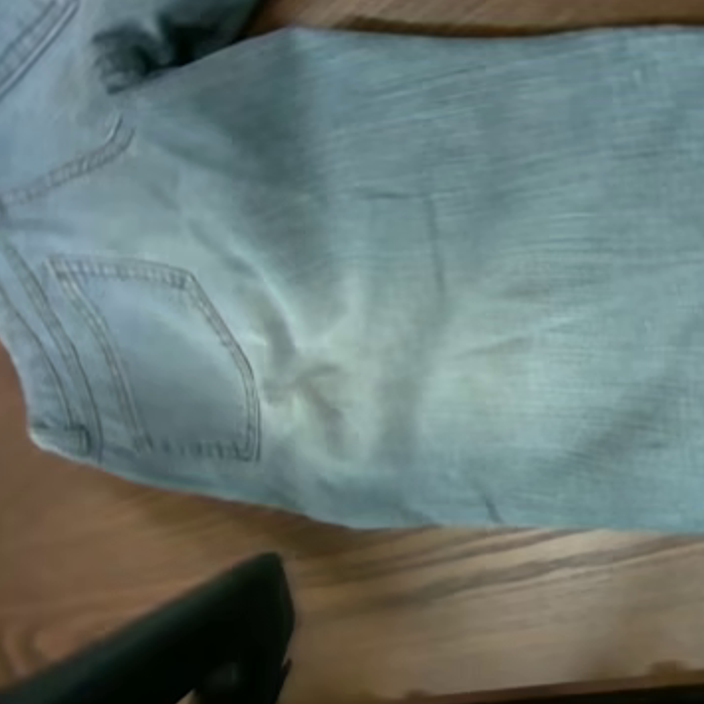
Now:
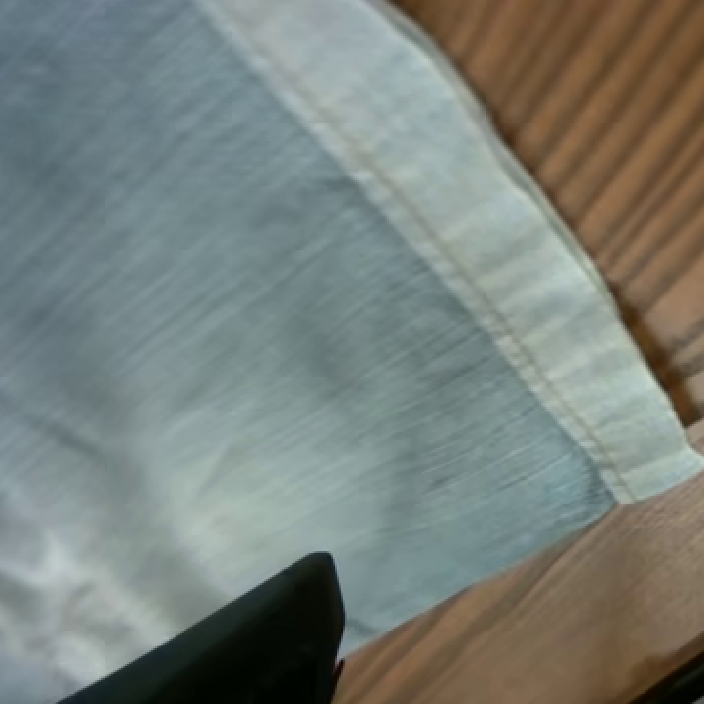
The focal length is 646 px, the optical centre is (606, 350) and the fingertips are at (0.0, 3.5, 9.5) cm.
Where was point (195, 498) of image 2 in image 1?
[461, 355]
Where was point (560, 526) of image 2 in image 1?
out of view
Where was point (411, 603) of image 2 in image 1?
[547, 516]
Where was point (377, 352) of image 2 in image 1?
[683, 337]
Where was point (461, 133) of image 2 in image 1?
out of view
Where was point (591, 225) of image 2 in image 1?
out of view
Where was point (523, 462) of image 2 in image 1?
out of view
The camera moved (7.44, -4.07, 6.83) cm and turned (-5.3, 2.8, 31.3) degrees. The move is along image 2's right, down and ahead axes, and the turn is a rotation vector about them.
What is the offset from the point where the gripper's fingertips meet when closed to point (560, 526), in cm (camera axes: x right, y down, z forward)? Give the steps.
Same point in image 1: out of view, so can't triangulate
Estimated depth ≈ 22.5 cm
Right of the camera = (x − centre x) × depth / focal length = (560 − 606) × 22.5 / 646 = -1.6 cm
Down from the camera = (y − centre y) × depth / focal length = (526 − 350) × 22.5 / 646 = 6.1 cm
From the fingertips = (right, down, depth) − fingertips = (-1.6, 6.1, 22.5) − (0.0, 3.5, 9.5) = (-1.6, 2.6, 13.0) cm
Between the fingers? no
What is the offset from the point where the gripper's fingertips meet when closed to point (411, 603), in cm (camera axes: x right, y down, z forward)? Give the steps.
Same point in image 1: (547, 516)
Lens distortion: small
Corrected for the turn = (547, 516) rotated by (5.3, -2.8, -31.3) degrees = (596, 471)
Parallax in x = 596 − 411 = 185 px
Pixels from centre = 596 − 606 = -10 px
Depth = (focal length × move right − pixels from centre × move ahead) / parallax = (646 × 7.44 − (-10) × 6.83) / 185 = (4806.24 − (-68.3)) / 185 = 4874.54 / 185 = 26.3 cm
Right of the camera = (x − centre x) × depth / focal length = (411 − 606) × 26.3 / 646 = -7.9 cm
Down from the camera = (y − centre y) × depth / focal length = (603 − 350) × 26.3 / 646 = 10.3 cm
From the fingertips = (right, down, depth) − fingertips = (-7.9, 10.3, 26.3) − (0.0, 3.5, 9.5) = (-7.9, 6.8, 16.8) cm
Between the fingers? no
